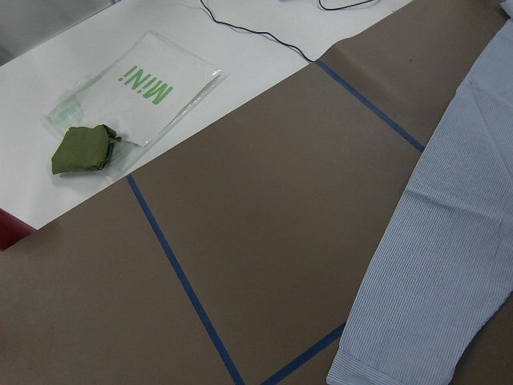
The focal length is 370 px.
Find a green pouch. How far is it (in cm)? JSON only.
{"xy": [84, 150], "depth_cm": 79.2}
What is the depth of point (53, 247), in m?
0.60
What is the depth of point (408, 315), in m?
0.46
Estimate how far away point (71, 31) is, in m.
1.06
